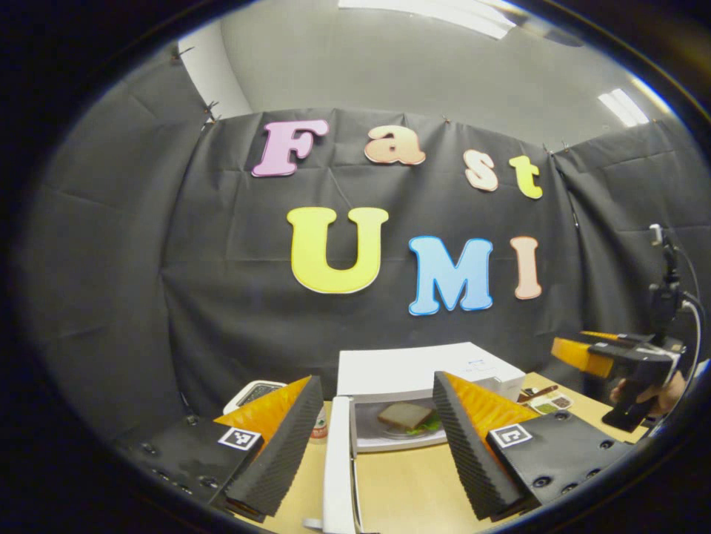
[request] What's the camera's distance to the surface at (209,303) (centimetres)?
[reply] 70.0 cm
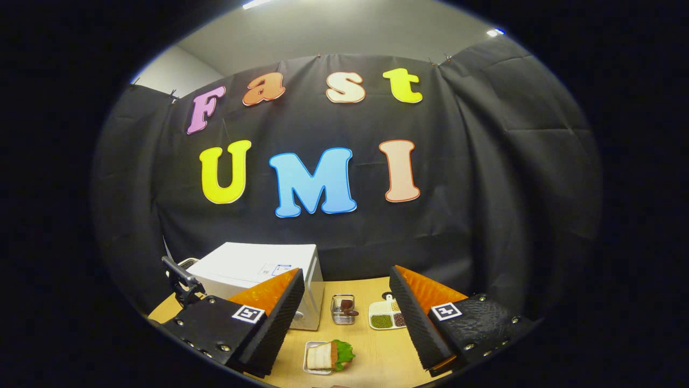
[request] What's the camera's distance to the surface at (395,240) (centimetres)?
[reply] 73.5 cm
